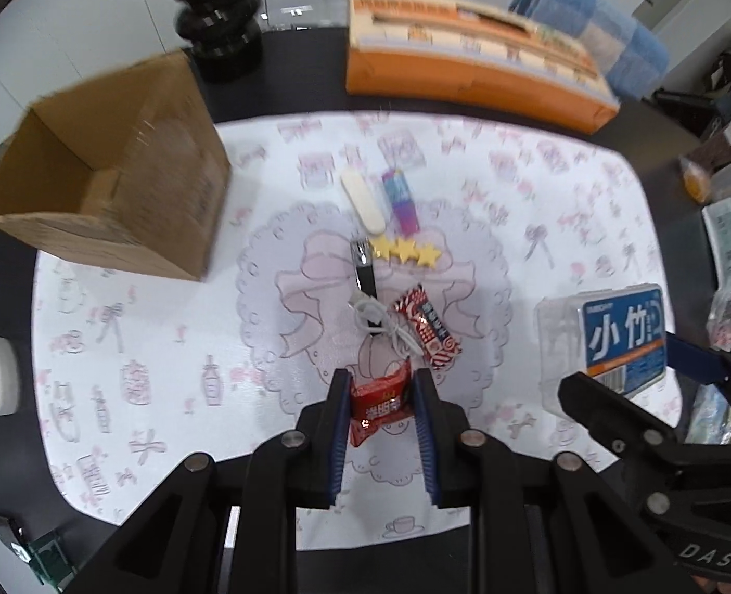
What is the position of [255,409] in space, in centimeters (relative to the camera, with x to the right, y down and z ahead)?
(-8.6, 8.7, 22.7)

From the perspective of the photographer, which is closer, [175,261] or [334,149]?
[175,261]

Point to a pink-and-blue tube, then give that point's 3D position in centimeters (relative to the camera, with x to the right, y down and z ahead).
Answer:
[401,201], at (2.8, -7.7, 24.7)

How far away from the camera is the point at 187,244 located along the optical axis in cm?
19.2

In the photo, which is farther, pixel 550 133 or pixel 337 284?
pixel 550 133

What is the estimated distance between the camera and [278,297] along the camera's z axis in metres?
0.243

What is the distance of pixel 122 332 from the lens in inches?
8.75

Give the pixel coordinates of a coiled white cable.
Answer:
[380, 323]

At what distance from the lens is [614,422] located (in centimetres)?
7.7

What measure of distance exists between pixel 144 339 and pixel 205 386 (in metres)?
0.070

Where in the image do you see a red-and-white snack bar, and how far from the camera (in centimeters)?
[430,328], 24.1 centimeters

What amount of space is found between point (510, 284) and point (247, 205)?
24.0 centimetres

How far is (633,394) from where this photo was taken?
109 millimetres

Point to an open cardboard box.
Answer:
(110, 195)

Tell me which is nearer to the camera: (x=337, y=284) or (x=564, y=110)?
(x=337, y=284)

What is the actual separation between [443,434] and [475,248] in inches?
8.49

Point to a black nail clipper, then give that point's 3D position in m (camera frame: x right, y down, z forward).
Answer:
(364,273), at (0.000, -0.017, 0.241)

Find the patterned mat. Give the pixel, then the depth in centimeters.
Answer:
(167, 346), 22.6 centimeters

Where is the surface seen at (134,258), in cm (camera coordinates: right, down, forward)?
(-15.6, -2.5, 17.3)

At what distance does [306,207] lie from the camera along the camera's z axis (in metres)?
0.257

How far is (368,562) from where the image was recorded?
213 mm

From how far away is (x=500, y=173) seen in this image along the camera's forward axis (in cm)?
28.3

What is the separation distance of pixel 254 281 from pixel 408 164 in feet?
0.557
